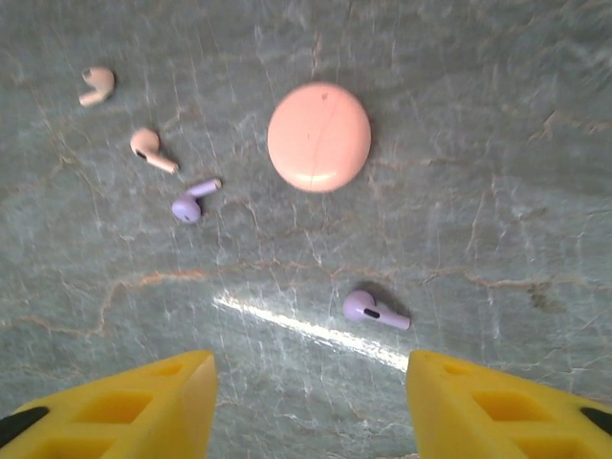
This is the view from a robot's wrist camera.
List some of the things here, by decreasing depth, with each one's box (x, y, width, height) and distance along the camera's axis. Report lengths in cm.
1. pink wireless earbud: [79, 67, 36, 39]; 22.2 cm
2. pink wireless earbud: [130, 128, 49, 46]; 21.7 cm
3. purple wireless earbud: [171, 179, 51, 45]; 21.1 cm
4. purple wireless earbud: [343, 291, 68, 39]; 17.8 cm
5. pink round case: [268, 82, 103, 110]; 16.5 cm

